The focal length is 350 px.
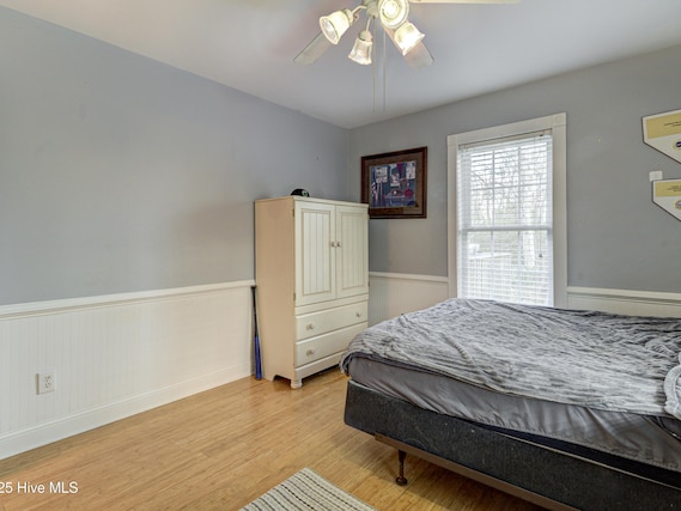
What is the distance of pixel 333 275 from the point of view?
3.22 meters

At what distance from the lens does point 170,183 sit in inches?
105

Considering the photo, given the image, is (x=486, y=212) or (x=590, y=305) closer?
(x=590, y=305)

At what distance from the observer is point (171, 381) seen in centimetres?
270

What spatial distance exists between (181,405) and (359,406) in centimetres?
152

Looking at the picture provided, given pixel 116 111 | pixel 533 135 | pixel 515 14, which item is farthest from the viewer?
pixel 533 135

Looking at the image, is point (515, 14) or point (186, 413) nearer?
point (515, 14)

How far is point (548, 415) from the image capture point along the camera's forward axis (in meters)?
1.28

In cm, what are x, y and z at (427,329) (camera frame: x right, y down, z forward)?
(50, 42, 199)

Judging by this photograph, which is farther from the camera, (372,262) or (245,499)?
(372,262)

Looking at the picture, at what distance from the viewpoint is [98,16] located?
2.08 metres

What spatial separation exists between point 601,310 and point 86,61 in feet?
12.9

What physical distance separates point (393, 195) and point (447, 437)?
261 cm

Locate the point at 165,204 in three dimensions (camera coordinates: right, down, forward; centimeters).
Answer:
(-128, -38, 264)

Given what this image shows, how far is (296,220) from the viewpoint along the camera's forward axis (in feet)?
9.46

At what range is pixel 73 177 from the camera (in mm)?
2246

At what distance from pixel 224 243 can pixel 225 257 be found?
0.12m

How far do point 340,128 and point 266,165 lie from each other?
1191 millimetres

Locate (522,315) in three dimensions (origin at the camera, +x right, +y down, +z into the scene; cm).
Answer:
(124, 41, 236)

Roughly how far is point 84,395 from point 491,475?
2.39m

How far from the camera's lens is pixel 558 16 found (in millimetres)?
1979

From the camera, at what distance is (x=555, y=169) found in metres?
2.73

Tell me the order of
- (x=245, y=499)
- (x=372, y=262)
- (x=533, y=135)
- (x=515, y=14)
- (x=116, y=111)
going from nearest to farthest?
(x=245, y=499) → (x=515, y=14) → (x=116, y=111) → (x=533, y=135) → (x=372, y=262)
